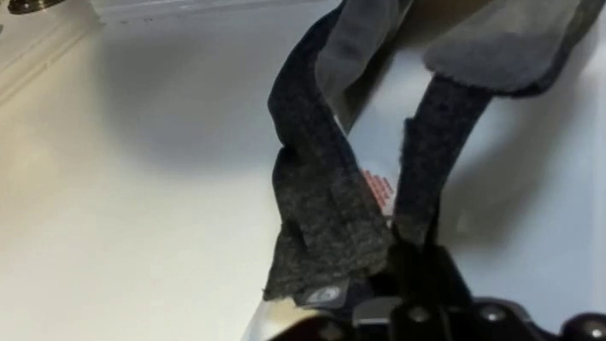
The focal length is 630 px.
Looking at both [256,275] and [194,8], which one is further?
[194,8]

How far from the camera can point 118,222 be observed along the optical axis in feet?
0.983

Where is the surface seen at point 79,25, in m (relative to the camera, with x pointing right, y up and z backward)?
(-0.180, 0.117, -0.518)

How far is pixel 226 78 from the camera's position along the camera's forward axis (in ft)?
1.307

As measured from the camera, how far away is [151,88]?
41.3cm

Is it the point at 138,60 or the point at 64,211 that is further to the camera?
the point at 138,60

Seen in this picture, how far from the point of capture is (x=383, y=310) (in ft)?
0.452

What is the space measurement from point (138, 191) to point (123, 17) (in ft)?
0.837

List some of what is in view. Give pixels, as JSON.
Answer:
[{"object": "grey fabric straps", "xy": [326, 226]}]

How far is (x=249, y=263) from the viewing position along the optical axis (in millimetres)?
254

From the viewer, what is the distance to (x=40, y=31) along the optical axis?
0.505 meters

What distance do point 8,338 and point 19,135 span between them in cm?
18.4

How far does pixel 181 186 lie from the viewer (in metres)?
0.312

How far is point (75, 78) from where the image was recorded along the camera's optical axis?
0.453 metres

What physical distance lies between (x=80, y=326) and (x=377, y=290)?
0.136 metres

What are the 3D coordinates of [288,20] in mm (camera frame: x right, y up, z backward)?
(-10, 104, -444)

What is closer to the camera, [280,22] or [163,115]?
[163,115]

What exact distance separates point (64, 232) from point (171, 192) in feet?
0.179
